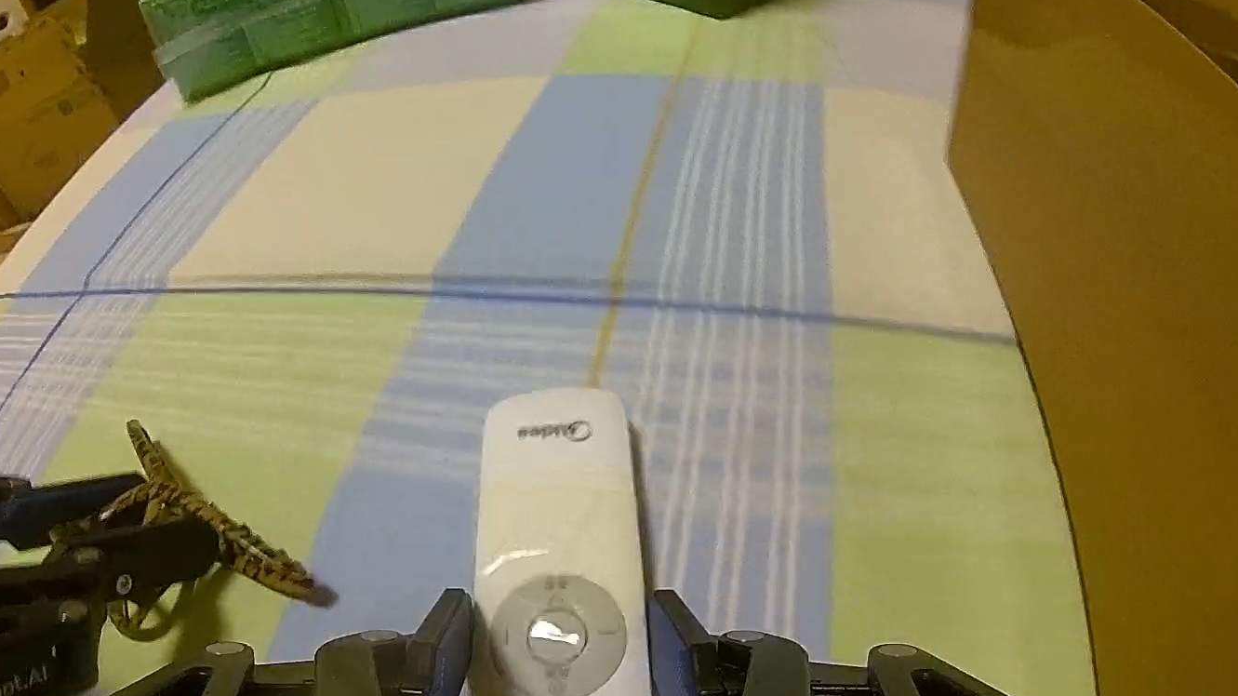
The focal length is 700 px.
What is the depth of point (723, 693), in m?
0.095
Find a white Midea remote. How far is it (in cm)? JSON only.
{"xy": [558, 504], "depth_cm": 16.0}
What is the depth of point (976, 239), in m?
0.232
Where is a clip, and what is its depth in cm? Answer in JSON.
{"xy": [256, 551], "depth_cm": 18.1}
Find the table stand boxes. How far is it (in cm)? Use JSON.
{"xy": [23, 104], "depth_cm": 79.9}
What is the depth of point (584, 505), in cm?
16.0
